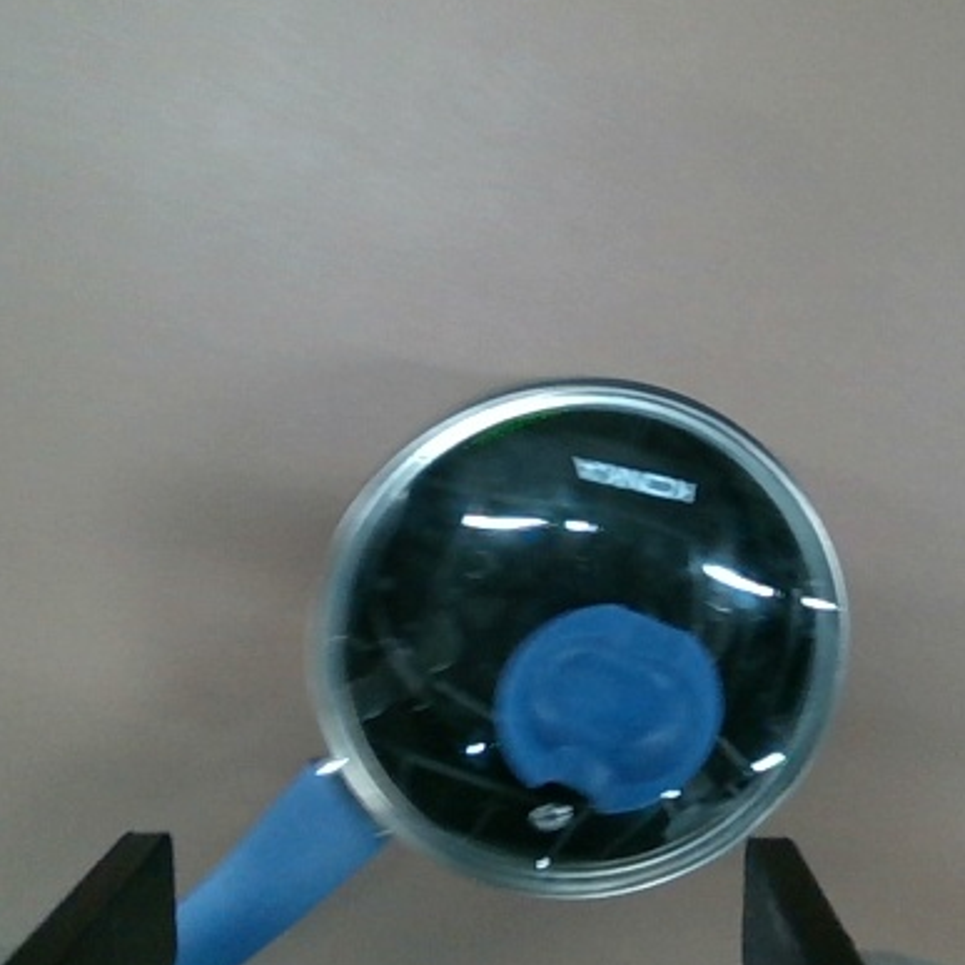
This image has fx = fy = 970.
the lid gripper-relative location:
right: 0.027 m / up: 0.018 m / forward: 0.103 m
